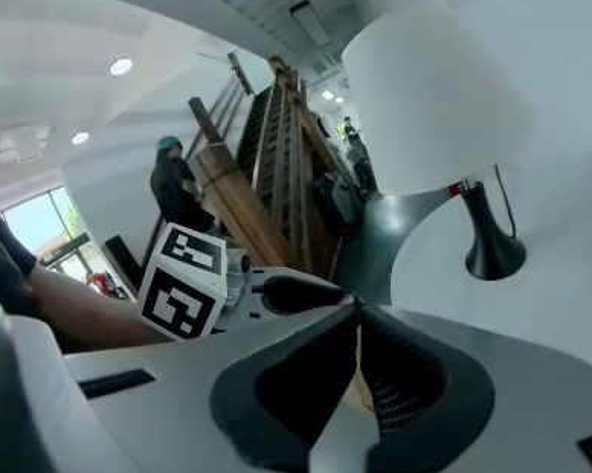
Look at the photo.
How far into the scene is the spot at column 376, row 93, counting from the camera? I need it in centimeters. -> 18.5
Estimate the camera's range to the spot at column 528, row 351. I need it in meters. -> 0.047
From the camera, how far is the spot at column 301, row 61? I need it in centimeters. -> 331.4
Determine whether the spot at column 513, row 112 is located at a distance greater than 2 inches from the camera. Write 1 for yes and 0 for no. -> 1
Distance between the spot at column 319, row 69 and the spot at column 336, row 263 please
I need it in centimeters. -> 403.4
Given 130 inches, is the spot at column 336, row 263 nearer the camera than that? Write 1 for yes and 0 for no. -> 1
